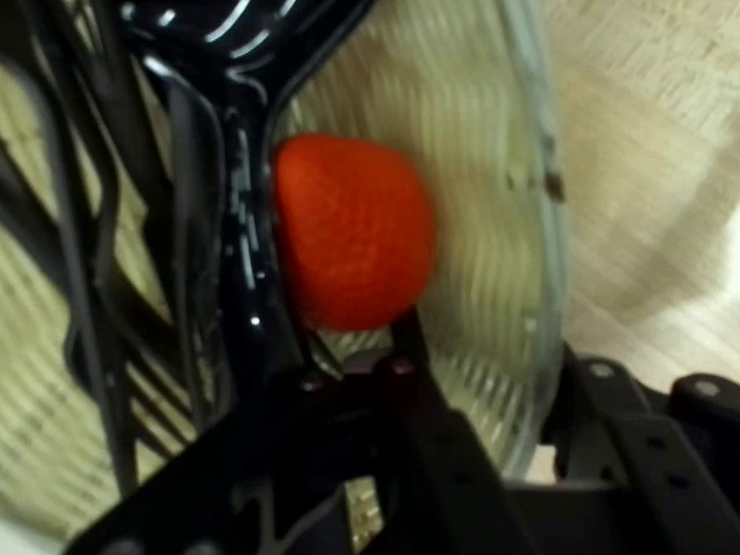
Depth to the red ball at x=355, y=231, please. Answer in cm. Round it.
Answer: 13 cm
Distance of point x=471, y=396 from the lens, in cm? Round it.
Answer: 16 cm
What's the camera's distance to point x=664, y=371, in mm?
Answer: 170 mm
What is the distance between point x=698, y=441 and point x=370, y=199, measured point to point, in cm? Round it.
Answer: 8 cm
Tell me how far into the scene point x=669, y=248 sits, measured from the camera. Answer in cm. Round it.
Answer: 16 cm
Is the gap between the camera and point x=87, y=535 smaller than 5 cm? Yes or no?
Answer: No
